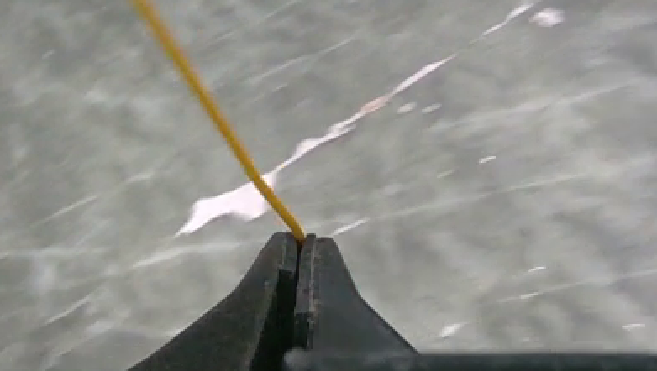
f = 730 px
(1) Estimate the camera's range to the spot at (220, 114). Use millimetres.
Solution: 283
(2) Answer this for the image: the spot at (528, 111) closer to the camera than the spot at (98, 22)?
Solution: Yes
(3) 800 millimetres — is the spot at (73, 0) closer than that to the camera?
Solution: Yes
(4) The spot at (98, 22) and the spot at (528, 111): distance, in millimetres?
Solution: 199
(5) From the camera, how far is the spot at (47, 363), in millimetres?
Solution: 256
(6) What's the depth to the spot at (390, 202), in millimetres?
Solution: 244
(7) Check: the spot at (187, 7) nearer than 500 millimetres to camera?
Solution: Yes
